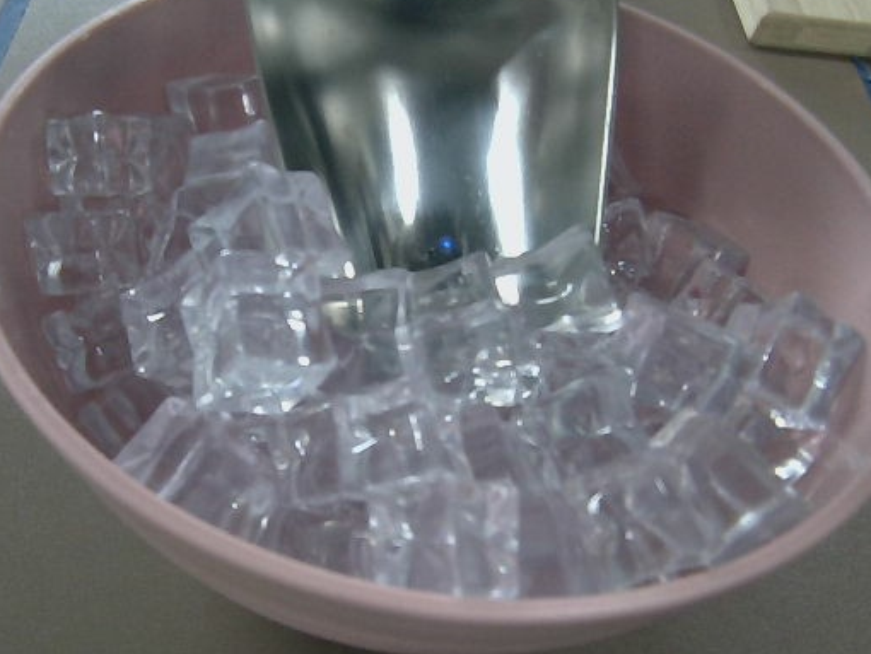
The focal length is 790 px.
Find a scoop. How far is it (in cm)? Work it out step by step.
Location: (439, 79)
Edges: (270, 109), (612, 109)
Apparent size = 612 - 270 = 342 px
True size ~ 8.8 cm
Depth = focal length * true size / apparent size = 790 * 8.8 / 342 = 20.3 cm
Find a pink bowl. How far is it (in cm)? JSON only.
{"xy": [724, 151], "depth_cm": 21.9}
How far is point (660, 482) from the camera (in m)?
0.157
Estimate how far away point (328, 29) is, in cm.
19.5
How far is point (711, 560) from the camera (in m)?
0.146
